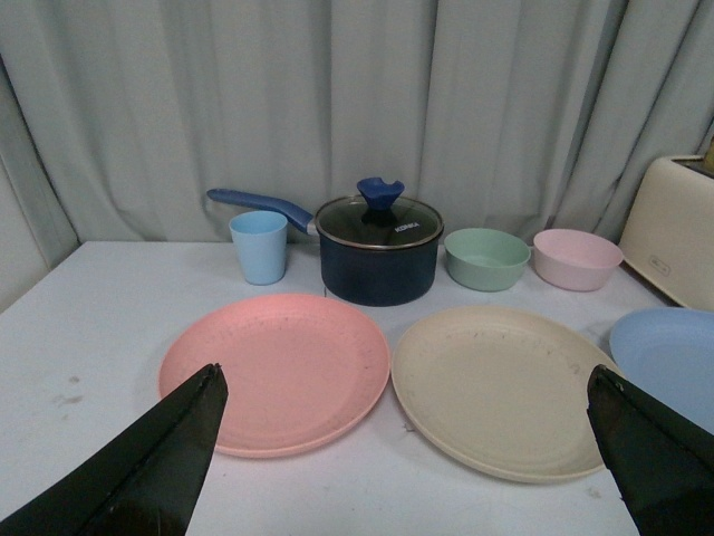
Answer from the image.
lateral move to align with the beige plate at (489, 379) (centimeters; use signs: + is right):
13
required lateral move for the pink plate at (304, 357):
left
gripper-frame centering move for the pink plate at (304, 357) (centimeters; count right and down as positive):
(-7, 25)
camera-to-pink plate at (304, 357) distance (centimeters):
48
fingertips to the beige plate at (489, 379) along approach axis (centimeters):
26
